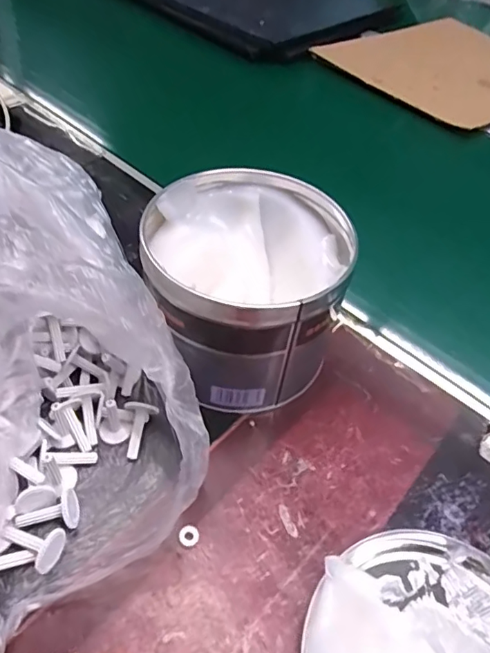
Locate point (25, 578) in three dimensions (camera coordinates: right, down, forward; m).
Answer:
(-0.110, 0.125, 0.261)

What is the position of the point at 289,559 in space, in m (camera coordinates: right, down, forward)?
(0.023, 0.124, 0.283)

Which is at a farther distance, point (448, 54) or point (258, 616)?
point (448, 54)

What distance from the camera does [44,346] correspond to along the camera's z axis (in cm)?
31.5

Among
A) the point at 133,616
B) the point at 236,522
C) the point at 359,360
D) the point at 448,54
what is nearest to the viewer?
the point at 133,616

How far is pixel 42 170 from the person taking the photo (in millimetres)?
327

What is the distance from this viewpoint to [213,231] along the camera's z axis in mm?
340

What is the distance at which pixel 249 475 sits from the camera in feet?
1.01

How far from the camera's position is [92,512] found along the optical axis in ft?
0.94

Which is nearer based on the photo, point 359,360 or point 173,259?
point 173,259

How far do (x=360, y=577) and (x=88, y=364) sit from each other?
0.20 m

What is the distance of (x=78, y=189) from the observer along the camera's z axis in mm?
338

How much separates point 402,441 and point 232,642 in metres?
0.15

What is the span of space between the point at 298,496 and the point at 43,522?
5.58 inches

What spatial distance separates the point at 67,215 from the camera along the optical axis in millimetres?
285

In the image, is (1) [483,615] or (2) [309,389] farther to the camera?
(2) [309,389]

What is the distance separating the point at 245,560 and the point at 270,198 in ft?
0.73

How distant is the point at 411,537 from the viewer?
29.1 centimetres

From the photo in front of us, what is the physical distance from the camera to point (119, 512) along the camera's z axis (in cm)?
28.8

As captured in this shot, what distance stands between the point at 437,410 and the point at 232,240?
180 mm

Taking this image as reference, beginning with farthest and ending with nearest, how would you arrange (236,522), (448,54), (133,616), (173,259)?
(448,54) > (173,259) > (236,522) > (133,616)

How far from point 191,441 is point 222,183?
0.18 m

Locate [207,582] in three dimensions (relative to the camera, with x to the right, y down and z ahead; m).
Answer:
(-0.019, 0.130, 0.271)
